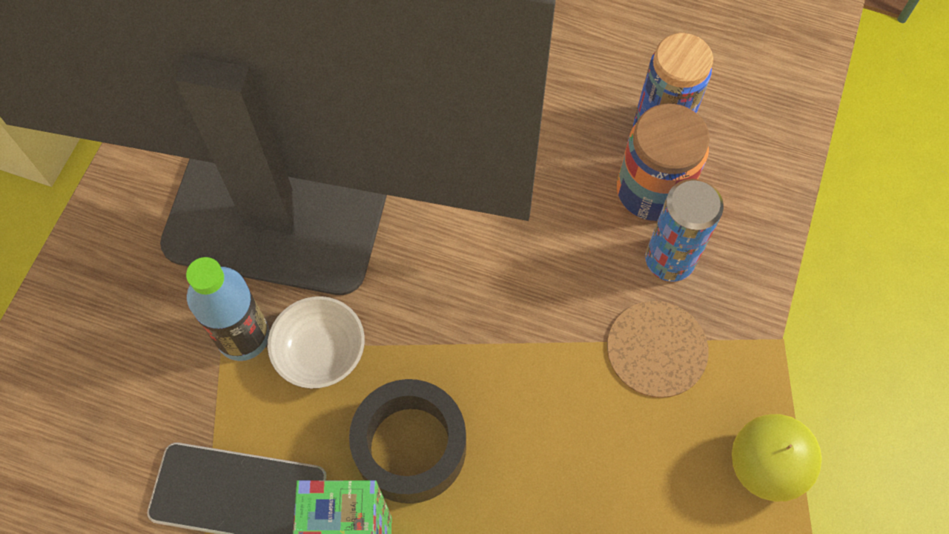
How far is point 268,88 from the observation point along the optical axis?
848mm

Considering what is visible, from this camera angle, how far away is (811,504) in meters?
1.699

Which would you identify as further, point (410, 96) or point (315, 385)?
point (315, 385)

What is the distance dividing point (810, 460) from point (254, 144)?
22.49 inches

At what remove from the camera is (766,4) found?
1.189m

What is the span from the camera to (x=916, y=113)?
6.575 ft

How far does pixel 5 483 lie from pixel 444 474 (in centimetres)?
42.4

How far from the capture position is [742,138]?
1.117 metres

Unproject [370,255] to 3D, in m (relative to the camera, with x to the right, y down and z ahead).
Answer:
(-0.109, -0.012, 1.054)

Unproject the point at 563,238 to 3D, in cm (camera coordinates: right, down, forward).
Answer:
(9.5, -3.0, 106.8)

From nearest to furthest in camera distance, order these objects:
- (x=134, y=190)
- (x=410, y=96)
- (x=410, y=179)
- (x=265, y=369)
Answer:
1. (x=410, y=96)
2. (x=410, y=179)
3. (x=265, y=369)
4. (x=134, y=190)

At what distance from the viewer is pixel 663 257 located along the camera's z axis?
3.293 feet

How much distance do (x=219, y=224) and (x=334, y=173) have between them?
0.171 metres

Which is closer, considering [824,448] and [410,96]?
[410,96]

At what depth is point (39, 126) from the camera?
100.6cm

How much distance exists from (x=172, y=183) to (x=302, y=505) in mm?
457

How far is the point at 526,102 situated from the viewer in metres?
0.788

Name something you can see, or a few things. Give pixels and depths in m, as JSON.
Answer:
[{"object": "bottle", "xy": [226, 309], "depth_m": 0.904}]
